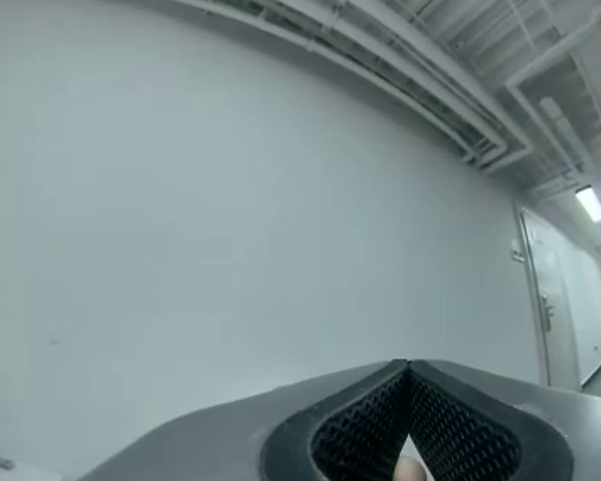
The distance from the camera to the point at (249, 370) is 785 millimetres.
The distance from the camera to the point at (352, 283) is 1006 millimetres.
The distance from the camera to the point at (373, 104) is 1454 millimetres.
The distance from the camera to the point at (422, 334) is 1024 millimetres.
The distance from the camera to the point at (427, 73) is 1182 millimetres.
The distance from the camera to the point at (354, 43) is 1350 millimetres.
